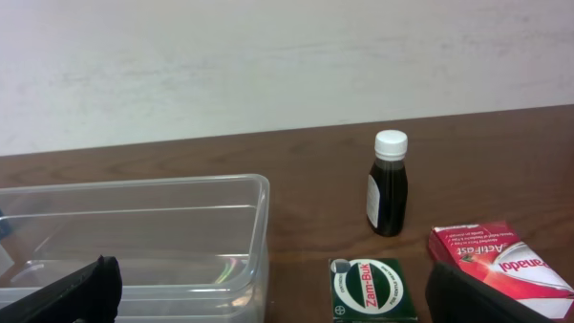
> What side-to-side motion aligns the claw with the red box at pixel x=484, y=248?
right 18.3cm
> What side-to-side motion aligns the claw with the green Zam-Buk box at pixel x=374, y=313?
right 7.8cm
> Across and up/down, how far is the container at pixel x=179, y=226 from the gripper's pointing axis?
left 10.2cm, down 12.1cm
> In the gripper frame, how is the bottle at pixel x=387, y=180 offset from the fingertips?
right 11.1cm, down 6.4cm, forward 20.4cm
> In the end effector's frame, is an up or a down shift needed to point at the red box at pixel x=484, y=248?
down
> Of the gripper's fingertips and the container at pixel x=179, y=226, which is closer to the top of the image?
the container at pixel x=179, y=226
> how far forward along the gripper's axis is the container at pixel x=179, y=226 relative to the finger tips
20.5cm
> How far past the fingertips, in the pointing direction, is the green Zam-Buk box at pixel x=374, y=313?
9.9cm
